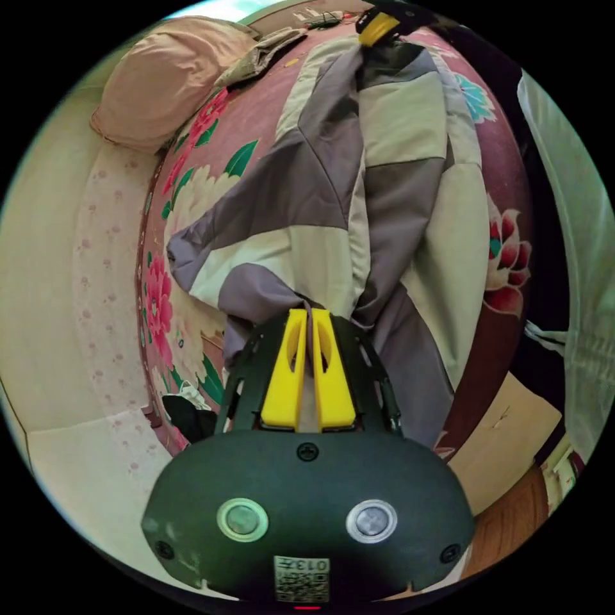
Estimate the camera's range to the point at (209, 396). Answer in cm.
44.1 centimetres from the camera.
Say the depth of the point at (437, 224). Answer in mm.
Around 121 millimetres.
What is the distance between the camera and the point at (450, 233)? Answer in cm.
Its depth is about 11.7 centimetres.
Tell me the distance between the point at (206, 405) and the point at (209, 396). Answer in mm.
~53 millimetres
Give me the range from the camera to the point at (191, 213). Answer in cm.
Roughly 42.2 centimetres.
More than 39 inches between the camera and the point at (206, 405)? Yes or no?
no
